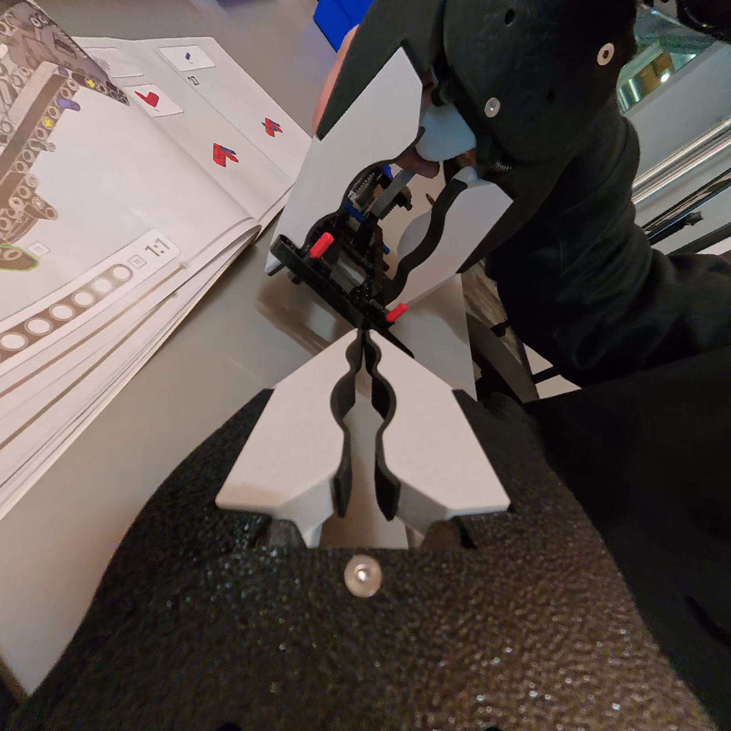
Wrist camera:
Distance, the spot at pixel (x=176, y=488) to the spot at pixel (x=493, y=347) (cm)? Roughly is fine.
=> 51cm
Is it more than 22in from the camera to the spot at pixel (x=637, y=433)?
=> no
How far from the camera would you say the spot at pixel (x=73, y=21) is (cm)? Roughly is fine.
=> 17cm
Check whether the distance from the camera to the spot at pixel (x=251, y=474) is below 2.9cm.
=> no
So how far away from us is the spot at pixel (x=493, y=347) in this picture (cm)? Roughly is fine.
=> 51cm
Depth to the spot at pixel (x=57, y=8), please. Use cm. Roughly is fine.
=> 17cm
